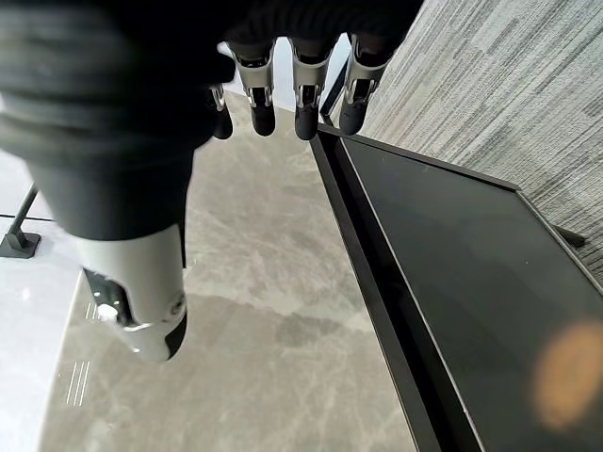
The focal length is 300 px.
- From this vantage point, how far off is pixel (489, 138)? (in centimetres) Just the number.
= 77.8
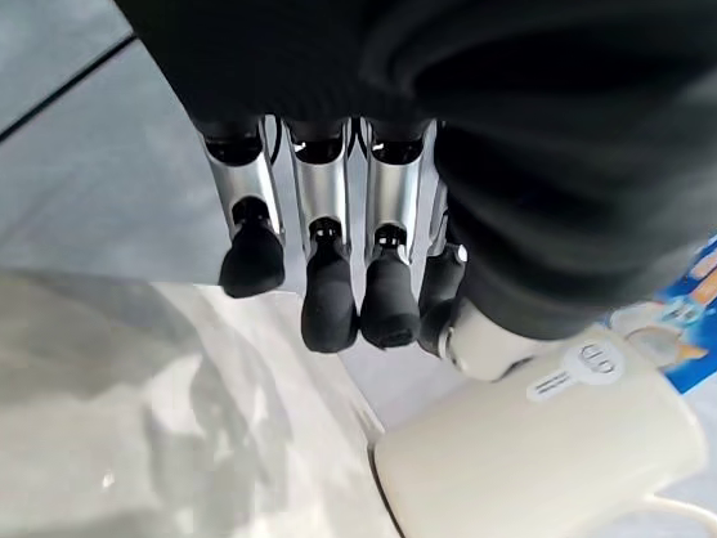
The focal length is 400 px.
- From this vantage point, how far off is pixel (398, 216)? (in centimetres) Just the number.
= 13.5
